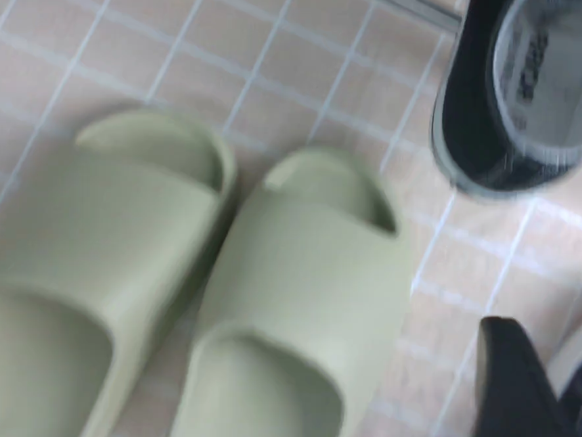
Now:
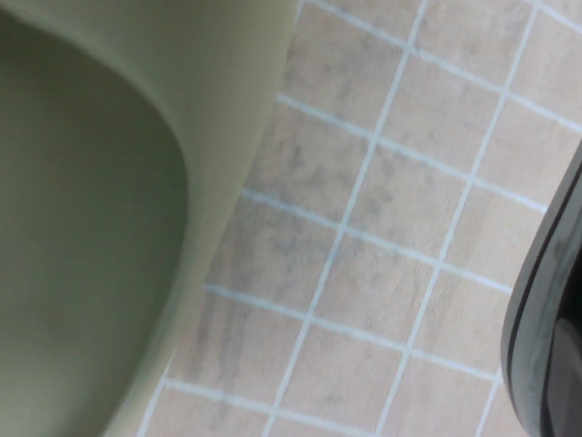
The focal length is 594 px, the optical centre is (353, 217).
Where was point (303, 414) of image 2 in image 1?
out of view
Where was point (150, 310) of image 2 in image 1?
out of view
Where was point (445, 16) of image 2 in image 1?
[525, 296]
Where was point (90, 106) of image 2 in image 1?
[284, 364]
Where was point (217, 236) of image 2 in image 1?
out of view
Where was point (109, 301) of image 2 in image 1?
out of view
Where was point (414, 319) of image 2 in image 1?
out of view
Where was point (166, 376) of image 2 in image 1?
out of view
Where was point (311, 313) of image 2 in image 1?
out of view
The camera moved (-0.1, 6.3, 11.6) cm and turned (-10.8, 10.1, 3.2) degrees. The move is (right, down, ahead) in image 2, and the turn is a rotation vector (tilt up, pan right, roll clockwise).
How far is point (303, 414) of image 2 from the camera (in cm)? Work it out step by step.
Match in image 1: out of view, so can't triangulate
Depth ≈ 26.0 cm
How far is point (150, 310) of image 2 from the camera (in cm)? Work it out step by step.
Match in image 1: out of view, so can't triangulate
Depth ≈ 21.2 cm
